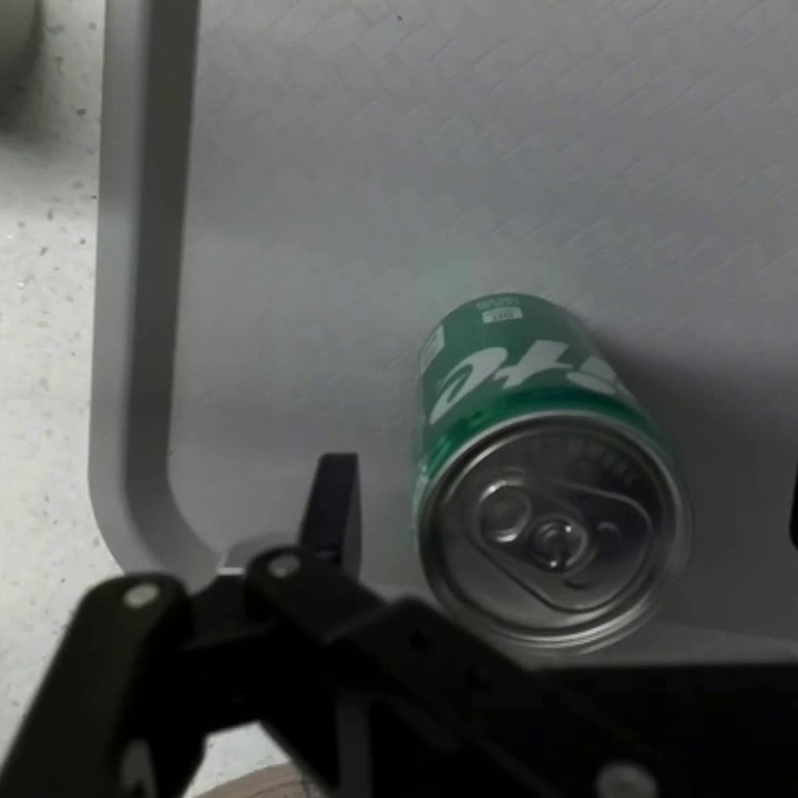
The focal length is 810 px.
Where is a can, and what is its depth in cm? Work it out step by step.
Location: (553, 522)
Edge pixels: (418, 468), (681, 478)
Span in pixels = sqrt((681 - 418)**2 + (478 - 468)**2) = 263 px
True span ~ 5.0 cm
Depth = focal length * true span / span in pixels = 810 * 5.0 / 263 = 15.4 cm
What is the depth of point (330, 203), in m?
0.240
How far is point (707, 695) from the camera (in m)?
0.089
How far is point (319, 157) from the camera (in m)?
0.236
